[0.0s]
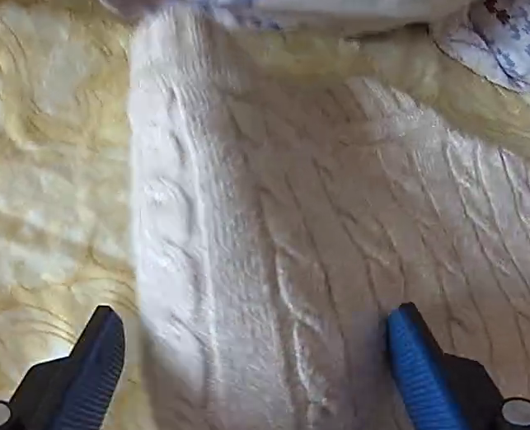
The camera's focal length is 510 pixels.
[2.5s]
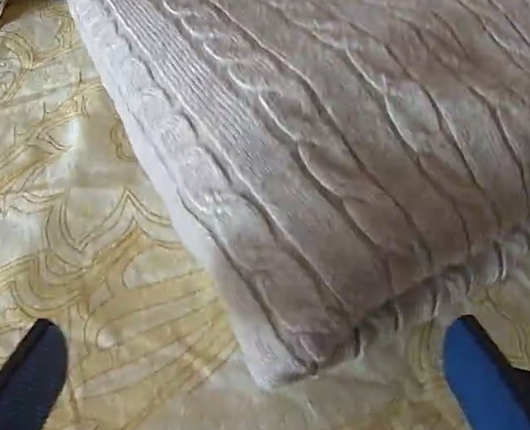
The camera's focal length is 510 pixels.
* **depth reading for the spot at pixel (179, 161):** 0.133 meters
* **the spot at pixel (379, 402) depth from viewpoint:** 0.132 meters
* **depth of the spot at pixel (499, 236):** 0.127 meters
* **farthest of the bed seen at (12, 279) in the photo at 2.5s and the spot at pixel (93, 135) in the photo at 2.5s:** The spot at pixel (93, 135) in the photo at 2.5s
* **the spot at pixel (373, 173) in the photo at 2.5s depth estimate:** 0.124 meters
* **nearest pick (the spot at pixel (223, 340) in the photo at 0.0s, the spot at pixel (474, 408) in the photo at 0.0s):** The spot at pixel (474, 408) in the photo at 0.0s
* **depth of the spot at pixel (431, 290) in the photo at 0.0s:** 0.140 meters
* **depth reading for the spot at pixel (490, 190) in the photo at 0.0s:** 0.179 meters
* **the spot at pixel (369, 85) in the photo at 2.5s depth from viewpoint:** 0.131 meters
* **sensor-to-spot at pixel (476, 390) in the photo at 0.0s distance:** 0.082 meters
